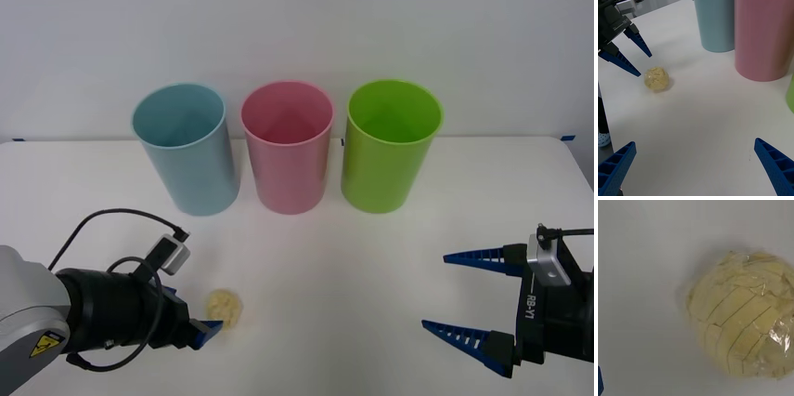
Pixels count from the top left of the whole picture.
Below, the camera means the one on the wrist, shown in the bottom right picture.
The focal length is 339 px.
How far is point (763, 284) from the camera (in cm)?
15.3
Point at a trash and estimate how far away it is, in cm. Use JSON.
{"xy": [753, 313], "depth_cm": 14.7}
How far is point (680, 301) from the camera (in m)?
0.202
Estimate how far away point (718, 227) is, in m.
0.211
